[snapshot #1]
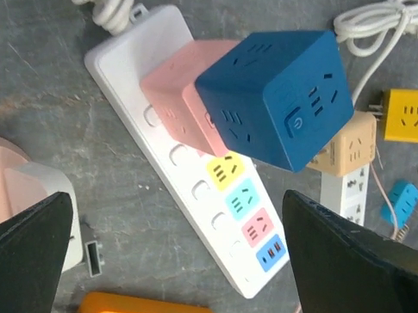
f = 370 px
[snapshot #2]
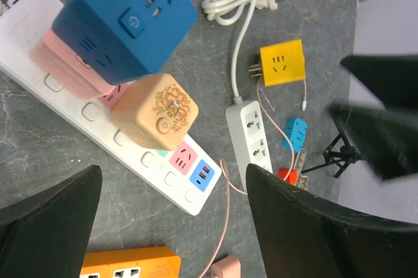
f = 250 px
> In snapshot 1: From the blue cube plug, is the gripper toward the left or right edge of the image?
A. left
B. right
A.
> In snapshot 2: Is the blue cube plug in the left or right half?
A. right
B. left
B.
